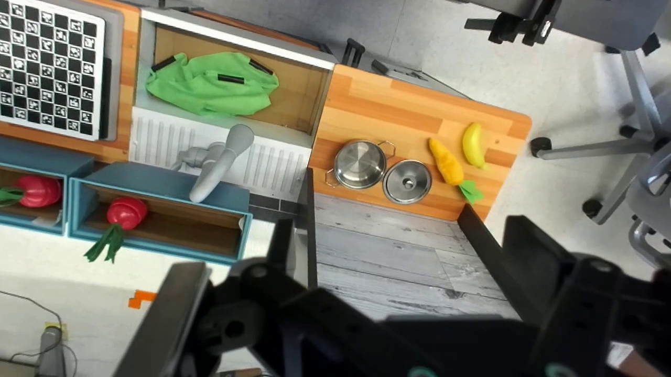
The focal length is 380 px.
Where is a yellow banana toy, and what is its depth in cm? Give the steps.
Position in the image: (473, 145)
Edge pixels: (470, 124), (475, 166)
Span in pixels = sqrt((475 - 470)^2 + (166 - 124)^2) = 42 px
Physical span ≈ 8.5 cm
Depth = focal length * physical span / span in pixels = 380 * 8.5 / 42 = 76.9 cm
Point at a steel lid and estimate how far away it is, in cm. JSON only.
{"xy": [407, 181], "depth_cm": 77.9}
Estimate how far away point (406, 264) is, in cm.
64.1
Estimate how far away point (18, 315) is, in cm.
159.2
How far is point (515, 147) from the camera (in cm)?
75.7
